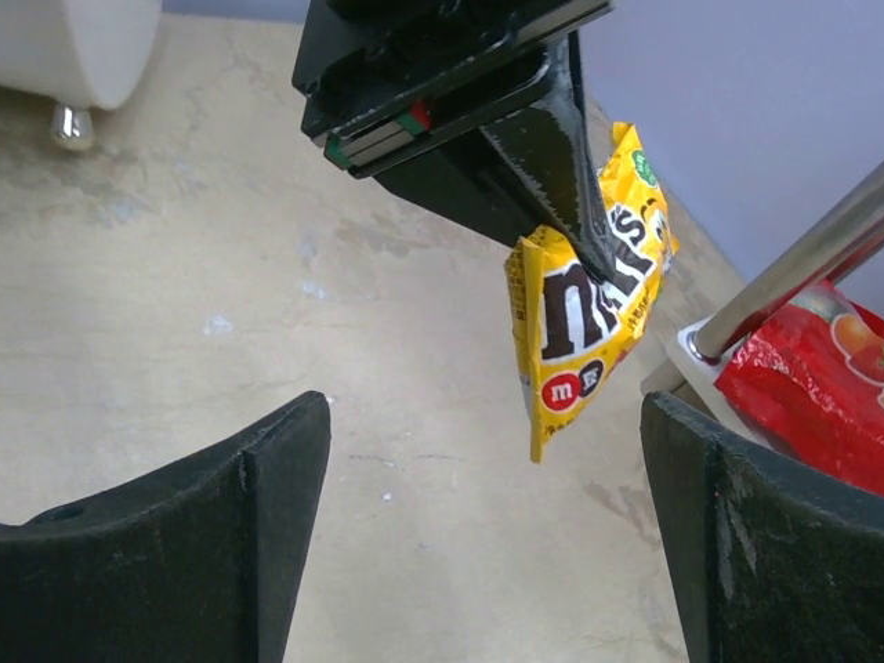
> Suppose the packet at (836,383) were carried across to the other side of the gripper. Would the gripper then be to the right of it, as the camera sees it?
Yes.
> With pixel columns counted from the left edge, is the centre column minus the packet at (836,383)'s column negative or positive?
Negative.
> Pulling the yellow candy bag at (580,316) toward the side edge of the photo it's farthest from: left or right?
Left.
